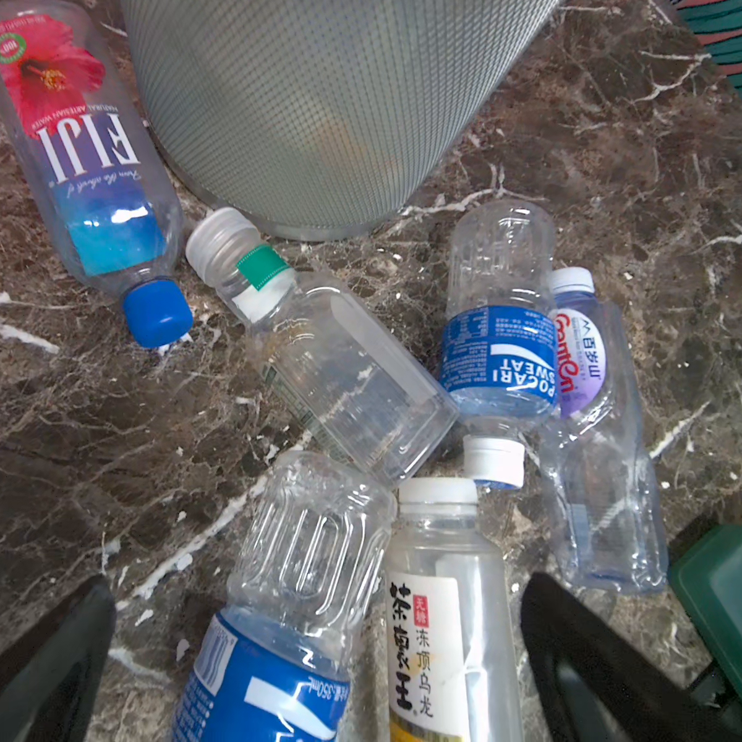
Query: If the yellow tea bottle at pixel <439, 617> is struck on the side facing away from the blue-labelled bottle at pixel <278, 617>, which way does it get knocked from the camera's view, right or left?
Result: left
Query: To close the horizontal gap between the yellow tea bottle at pixel <439, 617> and the gripper by moving only the yellow tea bottle at pixel <439, 617>, should it be shifted right or left?
Result: left
